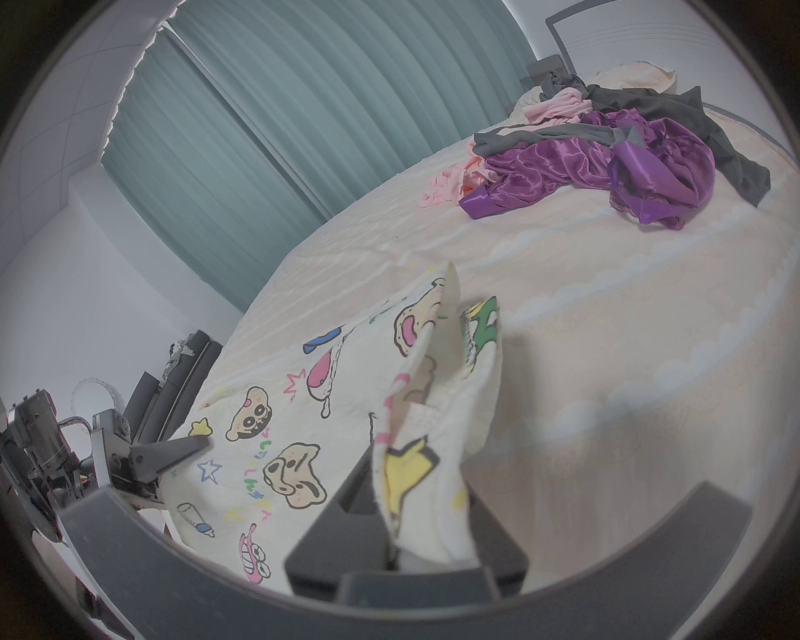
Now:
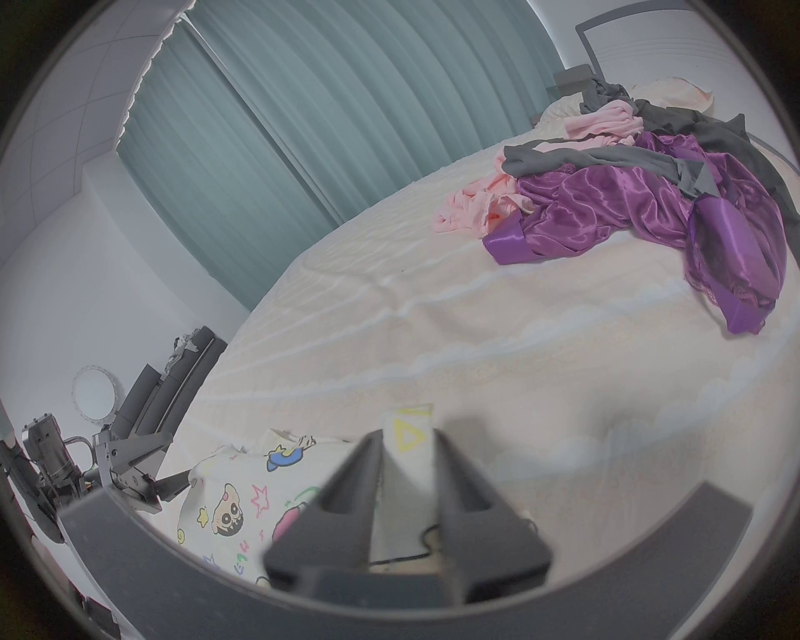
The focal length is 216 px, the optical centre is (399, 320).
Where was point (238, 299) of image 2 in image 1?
[230, 302]
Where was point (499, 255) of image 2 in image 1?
[472, 211]
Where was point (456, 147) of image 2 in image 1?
[436, 139]
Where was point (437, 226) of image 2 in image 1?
[423, 203]
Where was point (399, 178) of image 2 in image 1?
[383, 171]
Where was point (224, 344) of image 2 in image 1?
[220, 344]
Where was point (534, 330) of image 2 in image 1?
[498, 249]
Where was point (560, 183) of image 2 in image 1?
[516, 157]
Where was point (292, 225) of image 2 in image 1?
[281, 223]
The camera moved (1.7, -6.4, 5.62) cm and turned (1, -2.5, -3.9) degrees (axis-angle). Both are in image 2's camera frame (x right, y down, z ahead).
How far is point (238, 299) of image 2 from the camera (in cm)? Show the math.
In image 1: (230, 302)
Lens distortion: too large to triangulate
Depth ≈ 208.7 cm
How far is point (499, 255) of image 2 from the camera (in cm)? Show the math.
In image 1: (472, 211)
Lens distortion: too large to triangulate
Depth ≈ 18.7 cm
